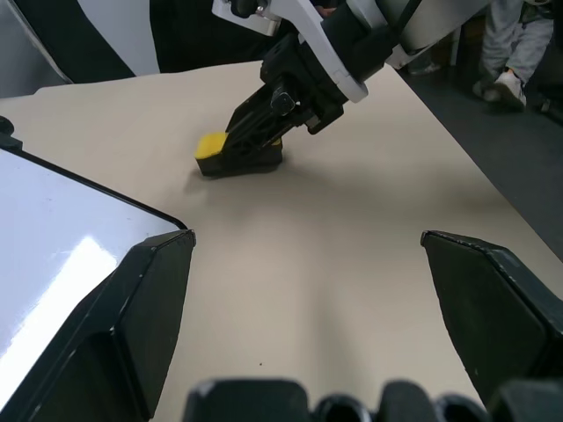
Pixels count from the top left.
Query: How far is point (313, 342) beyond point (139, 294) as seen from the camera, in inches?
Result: 4.0 in
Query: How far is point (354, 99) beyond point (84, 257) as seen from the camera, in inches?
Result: 1.9 in
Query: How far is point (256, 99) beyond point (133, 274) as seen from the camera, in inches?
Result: 7.5 in
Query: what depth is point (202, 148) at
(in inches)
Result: 10.8 in
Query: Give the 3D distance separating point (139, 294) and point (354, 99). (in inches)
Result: 7.4 in
